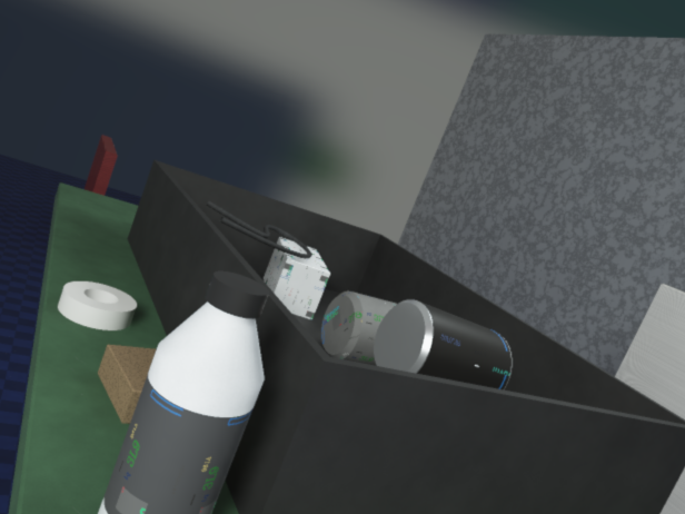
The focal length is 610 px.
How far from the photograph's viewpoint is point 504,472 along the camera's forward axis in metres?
0.438

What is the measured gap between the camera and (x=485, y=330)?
1.821ft

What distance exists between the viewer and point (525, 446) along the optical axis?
438 mm

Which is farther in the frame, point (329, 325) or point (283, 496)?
point (329, 325)

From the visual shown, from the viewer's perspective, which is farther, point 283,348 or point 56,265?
point 56,265

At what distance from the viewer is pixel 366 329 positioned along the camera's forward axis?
2.200 ft

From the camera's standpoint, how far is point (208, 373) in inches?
11.50

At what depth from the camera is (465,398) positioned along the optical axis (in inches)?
15.57

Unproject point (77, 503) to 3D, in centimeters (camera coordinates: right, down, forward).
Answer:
(-14.6, 13.5, 33.3)

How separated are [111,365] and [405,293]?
556 millimetres

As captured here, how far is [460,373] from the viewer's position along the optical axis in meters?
0.519

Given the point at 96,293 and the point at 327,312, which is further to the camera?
the point at 327,312

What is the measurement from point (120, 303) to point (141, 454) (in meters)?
0.303

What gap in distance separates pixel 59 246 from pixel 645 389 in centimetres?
161.0

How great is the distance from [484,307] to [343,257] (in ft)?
0.989

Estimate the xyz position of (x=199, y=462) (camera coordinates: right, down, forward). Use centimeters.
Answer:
(-7.1, 10.2, 30.1)

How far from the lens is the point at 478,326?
556mm
